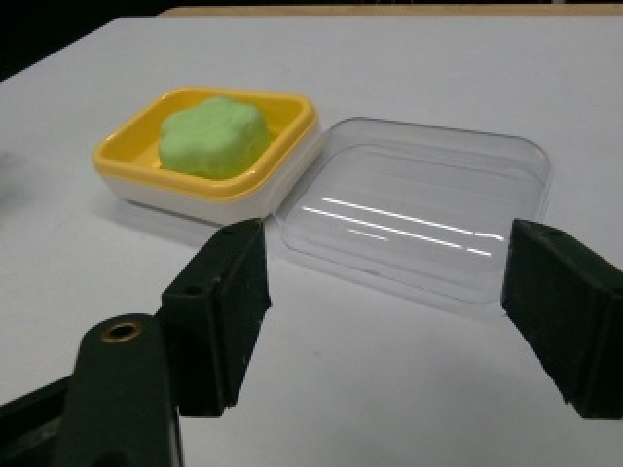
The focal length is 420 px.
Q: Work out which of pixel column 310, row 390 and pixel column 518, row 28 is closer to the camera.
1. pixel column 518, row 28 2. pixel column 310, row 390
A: 2
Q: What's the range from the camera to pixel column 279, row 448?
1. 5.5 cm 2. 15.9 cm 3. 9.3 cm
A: 2
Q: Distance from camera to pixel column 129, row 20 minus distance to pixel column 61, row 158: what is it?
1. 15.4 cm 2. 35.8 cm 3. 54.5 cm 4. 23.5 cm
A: 4
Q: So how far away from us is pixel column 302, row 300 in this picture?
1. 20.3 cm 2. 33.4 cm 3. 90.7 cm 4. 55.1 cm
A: 1
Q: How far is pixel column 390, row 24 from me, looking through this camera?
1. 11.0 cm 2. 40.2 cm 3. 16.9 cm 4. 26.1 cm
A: 2
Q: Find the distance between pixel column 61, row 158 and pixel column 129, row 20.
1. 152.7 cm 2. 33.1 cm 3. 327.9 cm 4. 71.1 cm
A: 2
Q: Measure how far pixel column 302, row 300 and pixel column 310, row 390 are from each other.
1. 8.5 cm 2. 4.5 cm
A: 2
